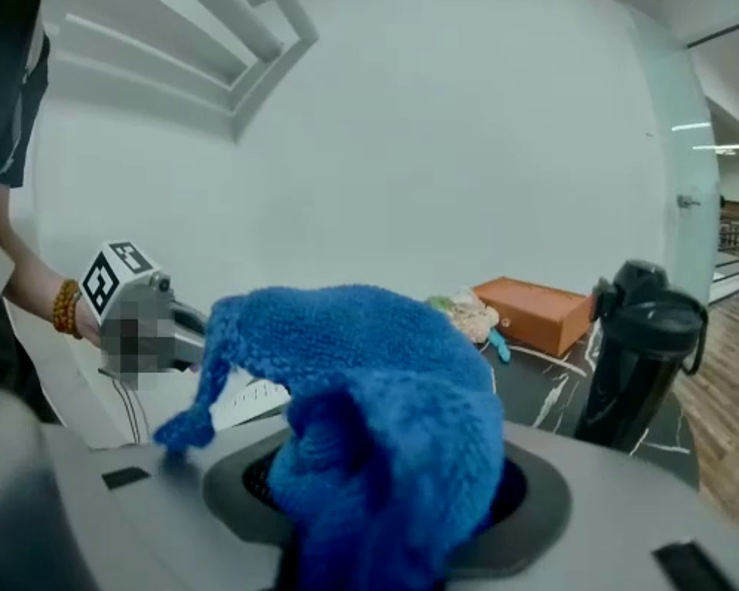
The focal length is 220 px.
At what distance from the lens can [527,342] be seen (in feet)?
1.229

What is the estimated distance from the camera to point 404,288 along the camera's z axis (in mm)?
823

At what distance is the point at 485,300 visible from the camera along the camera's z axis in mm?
461

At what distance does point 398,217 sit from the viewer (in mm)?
788

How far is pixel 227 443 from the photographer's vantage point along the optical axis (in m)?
0.064

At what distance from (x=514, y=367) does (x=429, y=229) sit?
1.876 ft

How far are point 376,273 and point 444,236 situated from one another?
28.7cm

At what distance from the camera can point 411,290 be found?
0.817 m

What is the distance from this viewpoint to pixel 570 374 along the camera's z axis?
268mm

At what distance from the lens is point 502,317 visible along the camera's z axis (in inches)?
16.73

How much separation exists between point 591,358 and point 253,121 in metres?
1.511

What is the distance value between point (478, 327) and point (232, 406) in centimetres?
44.3

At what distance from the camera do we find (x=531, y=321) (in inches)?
14.13

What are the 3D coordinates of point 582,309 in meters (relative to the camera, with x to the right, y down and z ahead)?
(0.411, 0.024, 0.326)

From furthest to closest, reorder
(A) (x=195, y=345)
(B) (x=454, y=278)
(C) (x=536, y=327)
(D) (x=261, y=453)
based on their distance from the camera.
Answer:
(B) (x=454, y=278) → (C) (x=536, y=327) → (A) (x=195, y=345) → (D) (x=261, y=453)

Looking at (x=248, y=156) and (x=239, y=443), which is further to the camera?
(x=248, y=156)

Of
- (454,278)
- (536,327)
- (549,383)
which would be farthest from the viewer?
(454,278)

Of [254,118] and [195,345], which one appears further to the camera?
[254,118]

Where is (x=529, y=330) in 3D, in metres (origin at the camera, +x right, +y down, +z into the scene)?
(0.306, 0.066, 0.367)

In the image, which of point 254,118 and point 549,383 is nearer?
point 549,383

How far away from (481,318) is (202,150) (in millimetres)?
1293

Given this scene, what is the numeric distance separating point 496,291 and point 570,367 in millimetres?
240

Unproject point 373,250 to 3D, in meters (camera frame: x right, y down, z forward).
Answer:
(0.013, -0.171, 0.834)
